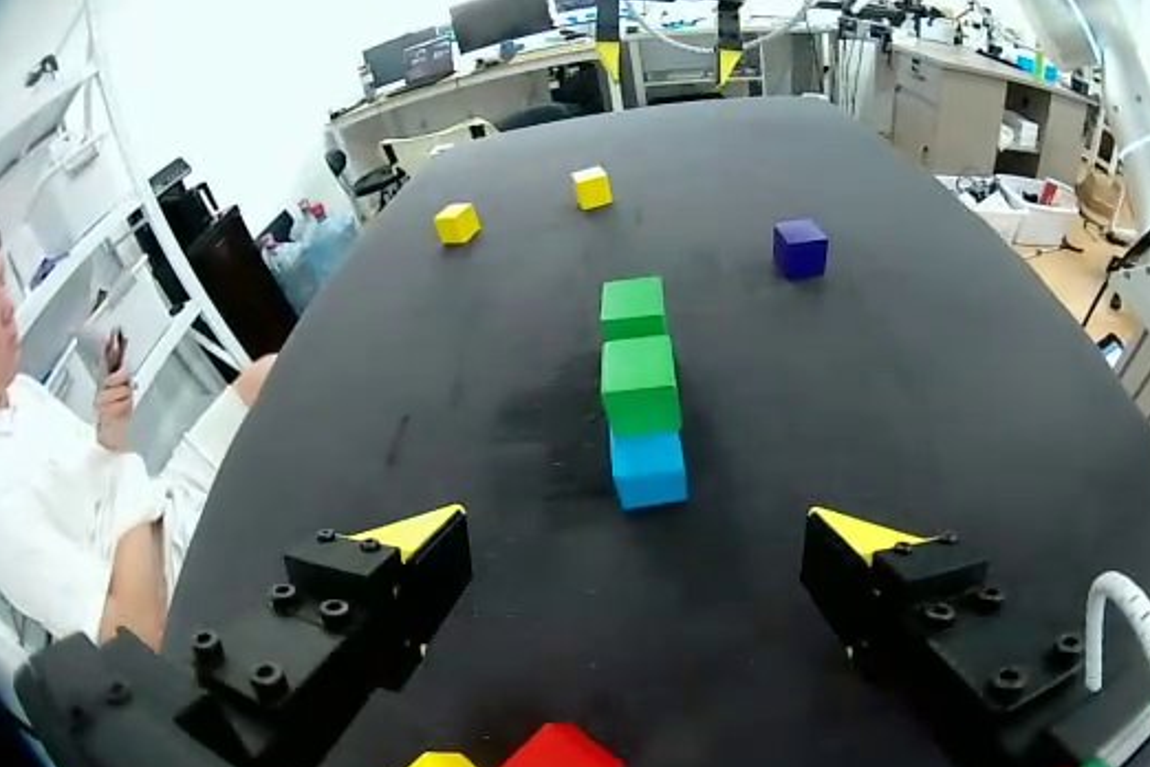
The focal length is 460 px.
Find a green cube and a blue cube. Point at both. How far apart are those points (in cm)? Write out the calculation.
Green cube: pixel (639, 395), depth: about 18.5 cm
Blue cube: pixel (648, 461), depth: about 19.1 cm
Gap in the image plane: about 2.9 cm
Depth gap = 19.1 - 18.5 = 0.6 cm
Distance = sqrt(gap in the image plane^2 + depth gap^2) = sqrt(2.9^2 + 0.6^2) = 3.0 cm
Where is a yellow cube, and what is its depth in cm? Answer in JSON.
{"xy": [459, 223], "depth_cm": 41.6}
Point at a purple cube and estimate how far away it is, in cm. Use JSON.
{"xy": [800, 245], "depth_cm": 29.7}
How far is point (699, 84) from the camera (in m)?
2.467
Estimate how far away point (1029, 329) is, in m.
0.243
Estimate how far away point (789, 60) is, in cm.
238.1
